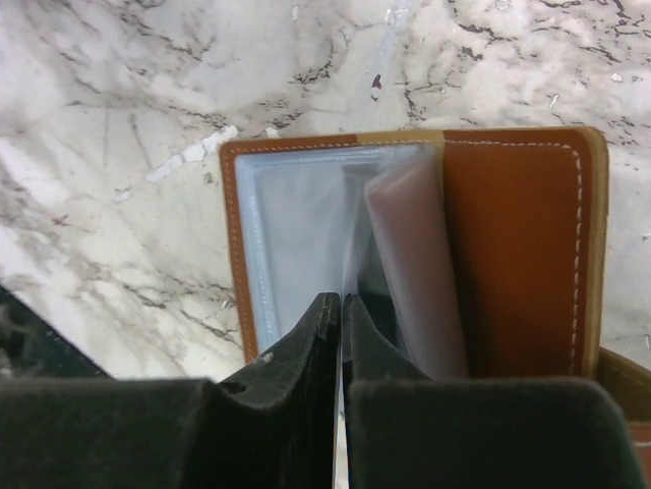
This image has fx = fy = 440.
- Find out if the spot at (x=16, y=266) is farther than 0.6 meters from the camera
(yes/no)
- No.
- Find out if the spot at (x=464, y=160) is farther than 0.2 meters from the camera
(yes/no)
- No.
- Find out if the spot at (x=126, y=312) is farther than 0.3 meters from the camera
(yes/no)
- No.
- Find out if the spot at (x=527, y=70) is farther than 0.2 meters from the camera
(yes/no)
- No.
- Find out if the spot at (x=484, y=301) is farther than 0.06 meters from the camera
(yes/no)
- Yes.
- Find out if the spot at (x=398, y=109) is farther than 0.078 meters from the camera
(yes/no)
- Yes.
